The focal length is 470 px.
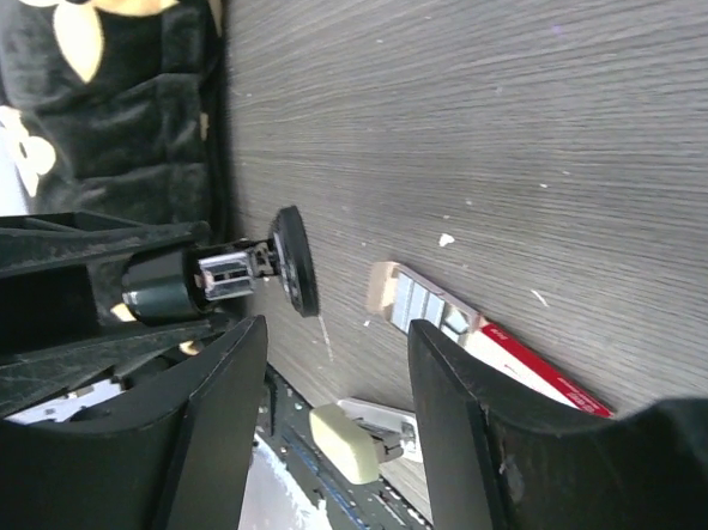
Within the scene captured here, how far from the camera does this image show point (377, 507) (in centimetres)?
36.4

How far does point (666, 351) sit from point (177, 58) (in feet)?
1.613

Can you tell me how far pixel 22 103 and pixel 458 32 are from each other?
0.481 meters

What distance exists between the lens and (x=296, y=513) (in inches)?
19.90

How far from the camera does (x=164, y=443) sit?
0.063 m

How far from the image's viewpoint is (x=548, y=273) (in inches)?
8.32

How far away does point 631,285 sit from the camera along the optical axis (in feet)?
0.593

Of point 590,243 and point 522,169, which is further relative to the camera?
point 522,169

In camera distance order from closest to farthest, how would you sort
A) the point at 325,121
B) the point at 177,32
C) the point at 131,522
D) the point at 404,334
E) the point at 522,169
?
the point at 131,522
the point at 522,169
the point at 404,334
the point at 325,121
the point at 177,32

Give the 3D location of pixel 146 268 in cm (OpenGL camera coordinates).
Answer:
(-7.1, -0.1, -15.8)

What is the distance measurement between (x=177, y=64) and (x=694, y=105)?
46.6 centimetres

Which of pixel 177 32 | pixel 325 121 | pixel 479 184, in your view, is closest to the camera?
pixel 479 184

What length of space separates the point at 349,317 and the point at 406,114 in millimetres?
159

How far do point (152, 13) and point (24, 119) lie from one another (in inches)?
7.24

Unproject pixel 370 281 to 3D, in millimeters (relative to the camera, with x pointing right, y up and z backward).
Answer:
(11, -11, -310)

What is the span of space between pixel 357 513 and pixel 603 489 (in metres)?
0.394

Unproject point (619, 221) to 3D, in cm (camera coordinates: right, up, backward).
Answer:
(10.2, 1.7, -18.2)

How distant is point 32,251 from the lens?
151mm

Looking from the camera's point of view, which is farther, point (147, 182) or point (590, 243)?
point (147, 182)

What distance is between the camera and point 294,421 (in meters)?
0.486

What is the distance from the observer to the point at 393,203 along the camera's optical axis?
0.300 m

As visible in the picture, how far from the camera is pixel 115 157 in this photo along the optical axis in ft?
1.623

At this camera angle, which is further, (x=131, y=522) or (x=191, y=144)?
(x=191, y=144)
